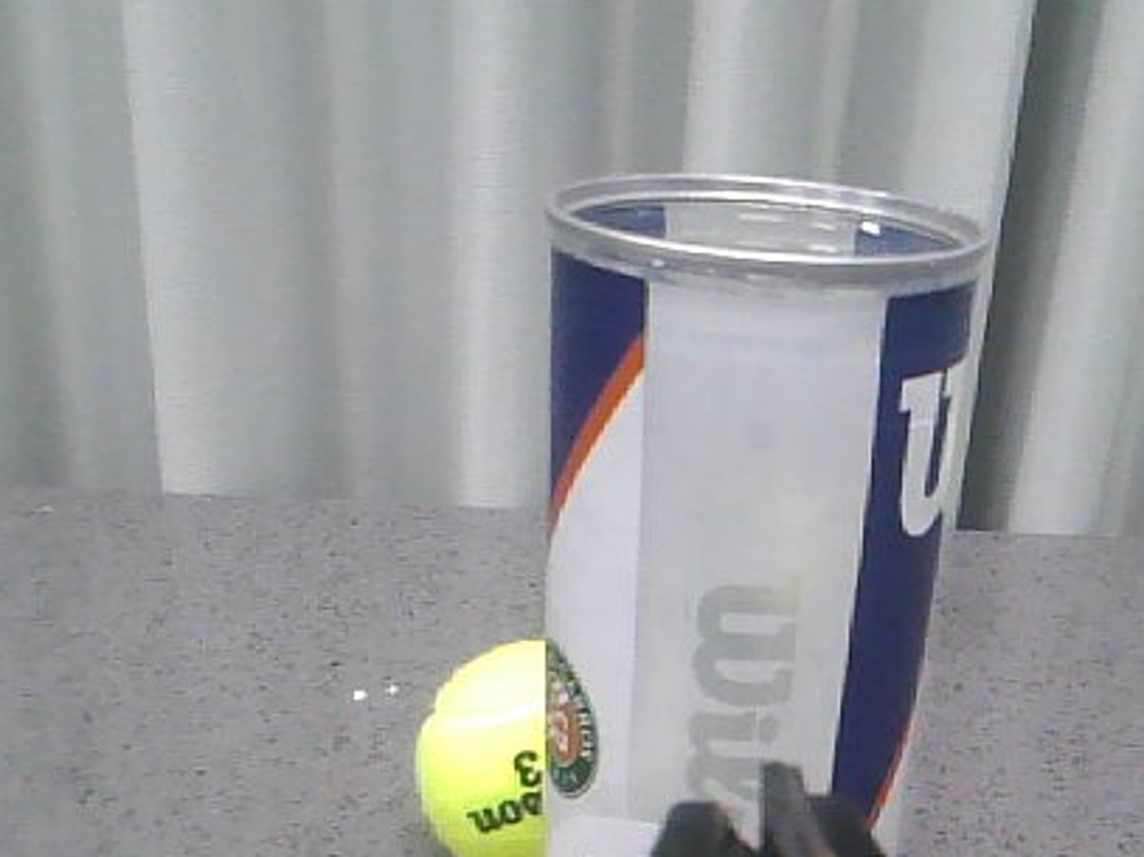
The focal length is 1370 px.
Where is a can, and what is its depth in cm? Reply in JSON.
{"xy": [760, 335], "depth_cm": 21.1}
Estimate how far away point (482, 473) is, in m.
0.653
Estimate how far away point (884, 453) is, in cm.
22.5
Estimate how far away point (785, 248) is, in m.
0.268
